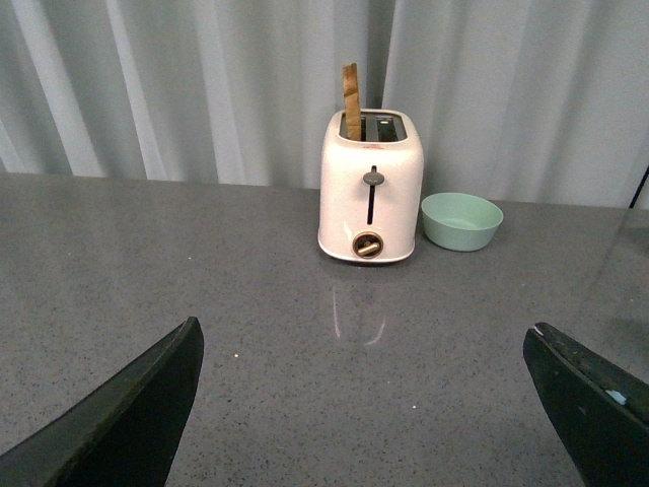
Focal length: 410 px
Query: Ignoring left-right and up-down, how far ahead of the fingers along the gripper's axis is the toaster located at column 370, row 186? (Unit: mm) Just the number.
Result: 376
Query: Could you work out how far sideways the hand has to go to line up with the toaster located at column 370, row 186? (Unit: mm) Just the number. Positive means right.
Result: 47
